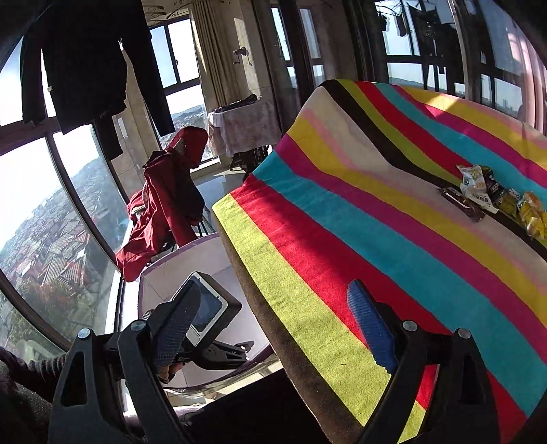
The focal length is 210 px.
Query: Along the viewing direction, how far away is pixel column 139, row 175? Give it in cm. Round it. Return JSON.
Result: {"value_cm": 166}
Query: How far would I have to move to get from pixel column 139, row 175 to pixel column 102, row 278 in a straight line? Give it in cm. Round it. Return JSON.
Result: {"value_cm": 106}
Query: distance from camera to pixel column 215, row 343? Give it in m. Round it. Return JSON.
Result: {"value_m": 0.25}
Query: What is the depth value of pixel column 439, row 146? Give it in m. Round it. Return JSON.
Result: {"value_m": 0.34}
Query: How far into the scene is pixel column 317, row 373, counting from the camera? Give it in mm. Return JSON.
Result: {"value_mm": 134}
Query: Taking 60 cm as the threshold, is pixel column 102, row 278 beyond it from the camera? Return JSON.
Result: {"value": true}
